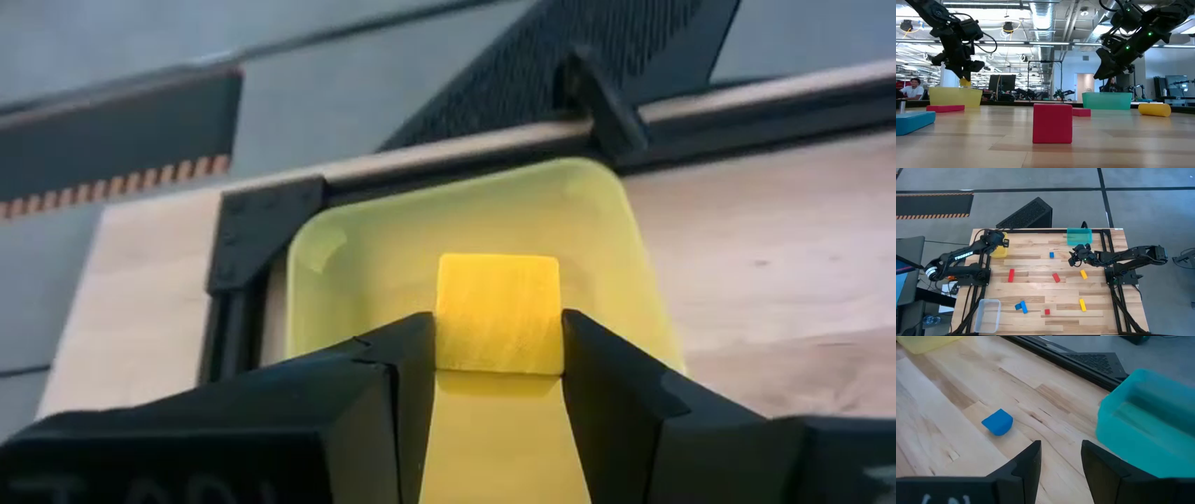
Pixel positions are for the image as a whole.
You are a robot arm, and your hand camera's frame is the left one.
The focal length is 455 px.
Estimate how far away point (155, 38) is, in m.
1.881
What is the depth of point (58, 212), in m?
1.486
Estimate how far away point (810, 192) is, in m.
0.218
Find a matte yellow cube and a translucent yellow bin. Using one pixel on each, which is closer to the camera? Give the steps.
Matte yellow cube: at (498, 314), depth ≈ 10.6 cm
Translucent yellow bin: at (350, 245), depth ≈ 19.6 cm
Compare the depths: 10.6 < 19.6
Answer: matte yellow cube
